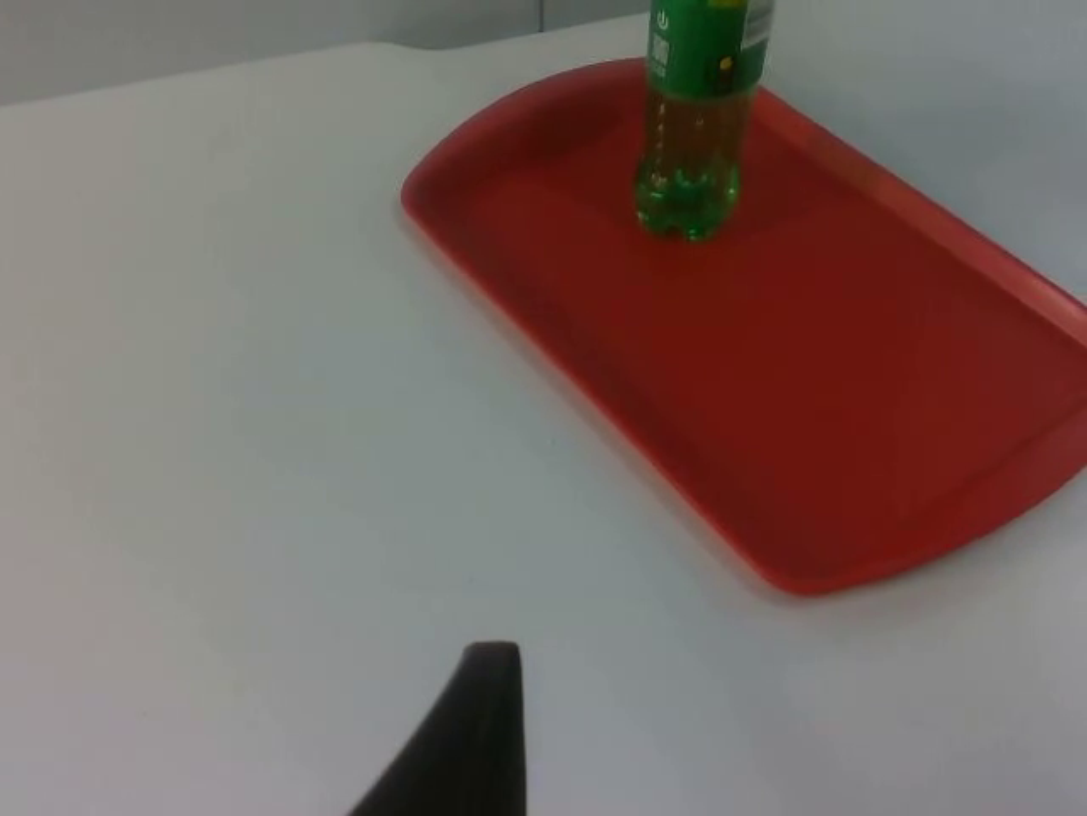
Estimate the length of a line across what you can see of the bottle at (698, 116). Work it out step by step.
Physical size ≈ 5.4 cm
Edges: (645, 112), (746, 121)
Size in the image = √((746 - 645)² + (121 - 112)²) = 101 px
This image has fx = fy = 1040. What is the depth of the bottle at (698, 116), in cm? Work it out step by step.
Distance = focal length × physical size / size in the image = 1040 × 5.4 / 101 = 55.6 cm
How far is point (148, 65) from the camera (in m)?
0.698
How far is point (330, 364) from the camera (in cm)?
53.6
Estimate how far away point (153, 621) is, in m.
0.437
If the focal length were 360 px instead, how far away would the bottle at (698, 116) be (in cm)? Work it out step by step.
Distance = focal length × physical size / size in the image = 360 × 5.4 / 101 = 19.2 cm
